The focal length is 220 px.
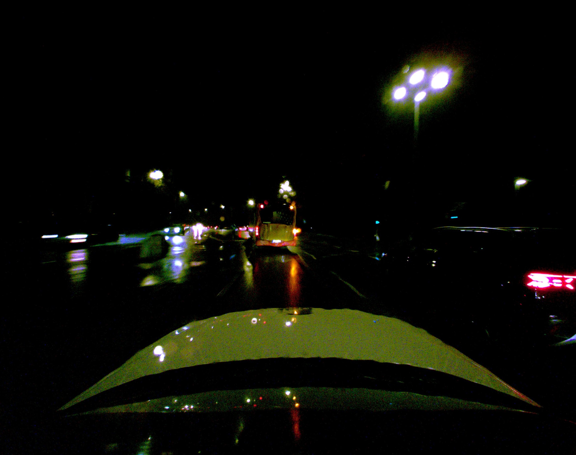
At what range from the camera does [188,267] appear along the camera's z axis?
7828 millimetres

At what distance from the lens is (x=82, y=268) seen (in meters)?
7.17

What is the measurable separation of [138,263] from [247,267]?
4290mm

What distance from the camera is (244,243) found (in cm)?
1919

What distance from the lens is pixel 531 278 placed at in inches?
96.4

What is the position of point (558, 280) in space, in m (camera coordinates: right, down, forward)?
(2.70, 0.55, 2.19)

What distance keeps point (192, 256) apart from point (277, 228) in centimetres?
495

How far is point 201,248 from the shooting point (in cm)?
1434

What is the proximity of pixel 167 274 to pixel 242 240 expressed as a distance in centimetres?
1501

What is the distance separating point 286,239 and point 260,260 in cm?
201

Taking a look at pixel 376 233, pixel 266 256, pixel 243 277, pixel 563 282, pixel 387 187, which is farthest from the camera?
pixel 376 233

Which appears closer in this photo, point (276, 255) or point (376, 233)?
point (276, 255)

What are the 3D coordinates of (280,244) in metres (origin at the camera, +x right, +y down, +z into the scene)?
(-0.70, 1.11, 13.16)

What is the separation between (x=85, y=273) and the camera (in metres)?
6.49

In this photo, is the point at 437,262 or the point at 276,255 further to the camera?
the point at 276,255

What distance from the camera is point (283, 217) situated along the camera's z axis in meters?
13.2

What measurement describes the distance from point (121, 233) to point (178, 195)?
24.1m

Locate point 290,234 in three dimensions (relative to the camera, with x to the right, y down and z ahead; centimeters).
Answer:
(-7, 49, 1322)

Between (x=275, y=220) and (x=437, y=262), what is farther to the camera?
(x=275, y=220)

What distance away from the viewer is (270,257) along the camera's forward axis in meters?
13.0

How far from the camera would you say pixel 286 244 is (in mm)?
13190

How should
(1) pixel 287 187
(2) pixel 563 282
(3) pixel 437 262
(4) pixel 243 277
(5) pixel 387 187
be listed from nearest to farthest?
(2) pixel 563 282, (3) pixel 437 262, (4) pixel 243 277, (5) pixel 387 187, (1) pixel 287 187

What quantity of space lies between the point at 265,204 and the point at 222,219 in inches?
406
